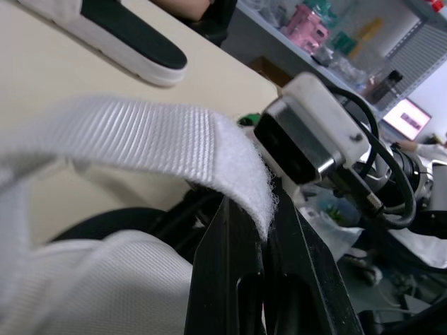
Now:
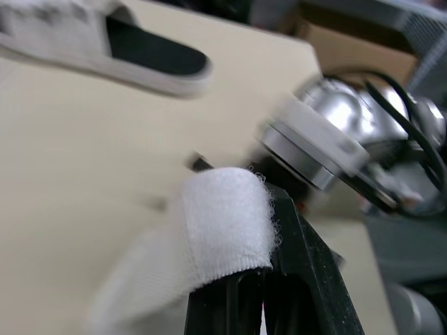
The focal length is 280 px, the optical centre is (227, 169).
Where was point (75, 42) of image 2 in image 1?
out of view
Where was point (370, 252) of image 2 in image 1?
hidden
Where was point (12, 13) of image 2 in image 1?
out of view
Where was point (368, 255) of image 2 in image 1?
hidden
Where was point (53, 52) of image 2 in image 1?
out of view
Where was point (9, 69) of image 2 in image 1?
out of view
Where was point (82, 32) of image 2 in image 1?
out of view
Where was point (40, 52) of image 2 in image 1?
out of view
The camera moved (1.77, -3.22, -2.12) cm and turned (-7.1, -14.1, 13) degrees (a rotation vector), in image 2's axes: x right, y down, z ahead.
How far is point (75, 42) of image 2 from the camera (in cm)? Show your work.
In image 1: out of view, so can't triangulate
Estimated depth ≈ 26.3 cm
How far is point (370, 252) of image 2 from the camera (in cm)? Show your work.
In image 1: hidden, so can't triangulate
Estimated depth ≈ 24.7 cm
